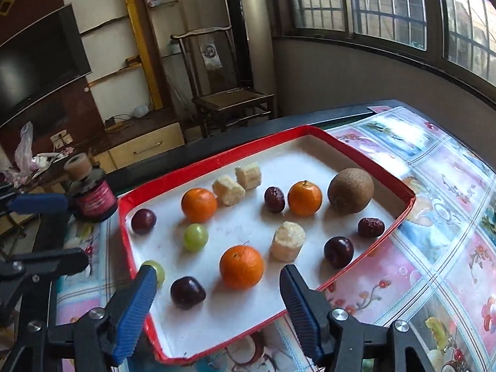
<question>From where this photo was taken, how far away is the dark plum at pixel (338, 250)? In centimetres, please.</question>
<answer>That's 17 cm.</answer>
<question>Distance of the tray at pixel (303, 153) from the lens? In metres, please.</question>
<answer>About 0.31 m from the camera.</answer>
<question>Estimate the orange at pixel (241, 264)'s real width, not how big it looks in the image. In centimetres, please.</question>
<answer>Approximately 3 cm.</answer>
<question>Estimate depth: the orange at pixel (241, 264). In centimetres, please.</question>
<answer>It's 17 cm away.</answer>
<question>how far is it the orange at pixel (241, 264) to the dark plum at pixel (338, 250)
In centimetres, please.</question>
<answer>I'd say 8 cm.</answer>
